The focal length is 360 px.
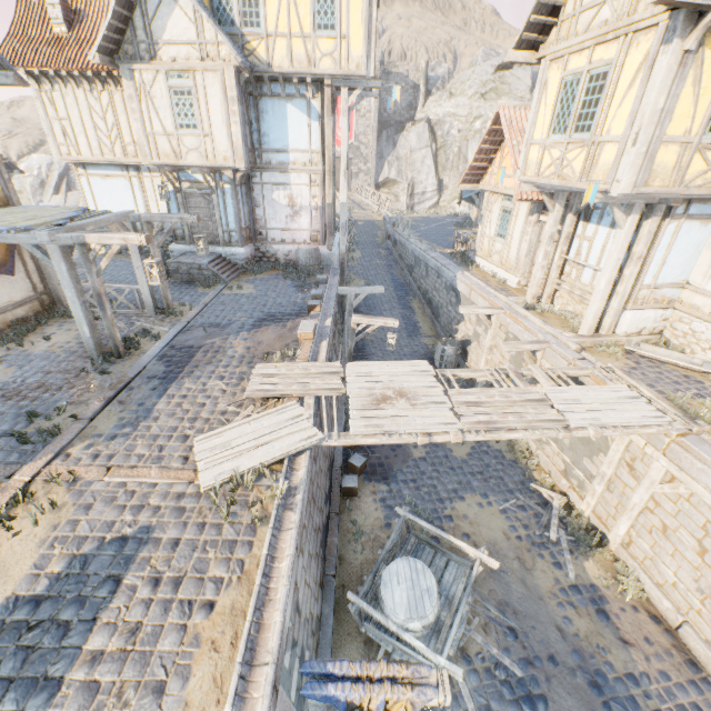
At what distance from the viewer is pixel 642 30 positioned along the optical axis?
22.9 feet

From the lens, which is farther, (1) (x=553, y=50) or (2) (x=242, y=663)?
(1) (x=553, y=50)

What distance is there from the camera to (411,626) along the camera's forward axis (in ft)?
18.0

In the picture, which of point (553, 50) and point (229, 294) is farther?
point (229, 294)

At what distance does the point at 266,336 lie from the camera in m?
10.1

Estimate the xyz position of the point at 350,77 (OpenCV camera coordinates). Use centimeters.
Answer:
(-18, -985, 1258)

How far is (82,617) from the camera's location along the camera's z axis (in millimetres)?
3984

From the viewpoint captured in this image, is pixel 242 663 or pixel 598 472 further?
pixel 598 472

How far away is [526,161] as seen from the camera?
1058cm

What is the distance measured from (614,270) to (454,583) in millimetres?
8547

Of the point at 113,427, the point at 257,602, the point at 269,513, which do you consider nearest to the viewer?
the point at 257,602

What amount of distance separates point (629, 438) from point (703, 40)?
7.62 m

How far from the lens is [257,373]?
790cm

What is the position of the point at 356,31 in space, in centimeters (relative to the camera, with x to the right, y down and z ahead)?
(2, -1083, 1189)

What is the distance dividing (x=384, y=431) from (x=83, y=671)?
470 cm

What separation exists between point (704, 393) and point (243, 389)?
34.6 ft

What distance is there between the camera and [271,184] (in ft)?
48.3

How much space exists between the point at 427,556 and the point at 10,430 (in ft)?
26.9

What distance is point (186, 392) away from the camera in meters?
7.69

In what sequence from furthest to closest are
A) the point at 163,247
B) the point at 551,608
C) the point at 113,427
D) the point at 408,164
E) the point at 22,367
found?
the point at 408,164 > the point at 163,247 > the point at 22,367 > the point at 551,608 > the point at 113,427

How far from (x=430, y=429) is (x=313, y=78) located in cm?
1344

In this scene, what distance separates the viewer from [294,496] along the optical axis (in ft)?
17.8

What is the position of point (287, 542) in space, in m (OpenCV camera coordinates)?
(-0.92, 2.51, 4.77)
